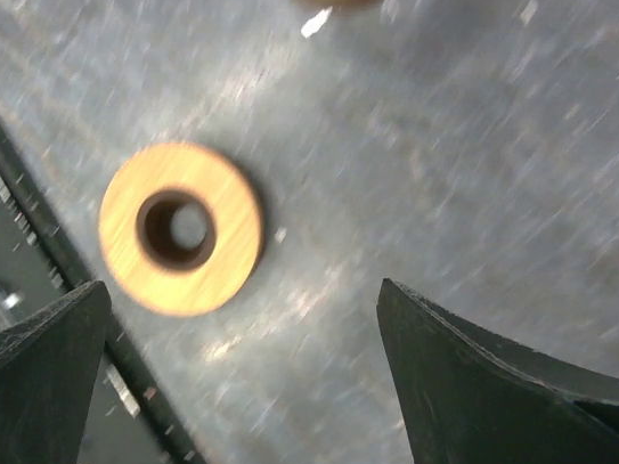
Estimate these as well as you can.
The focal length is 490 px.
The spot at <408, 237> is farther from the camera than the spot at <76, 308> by 0.221 m.
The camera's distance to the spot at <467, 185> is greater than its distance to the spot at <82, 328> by 0.207 m.
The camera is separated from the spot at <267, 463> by 0.378 m.
